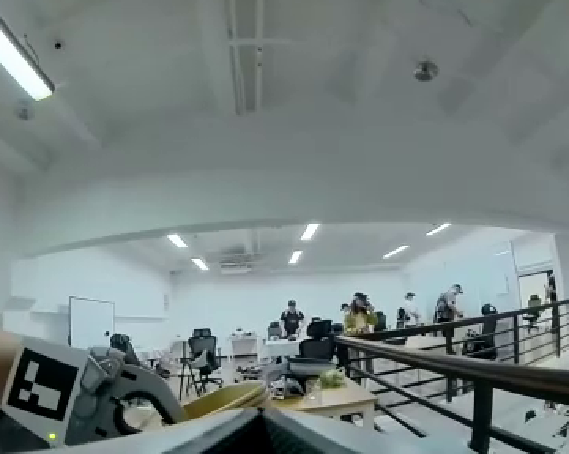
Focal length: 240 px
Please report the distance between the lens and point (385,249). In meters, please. 4.86 meters.
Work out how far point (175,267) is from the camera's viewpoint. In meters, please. 4.79 meters.
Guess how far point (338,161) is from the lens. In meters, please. 2.46 meters.
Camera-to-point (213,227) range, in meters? 2.26 meters.
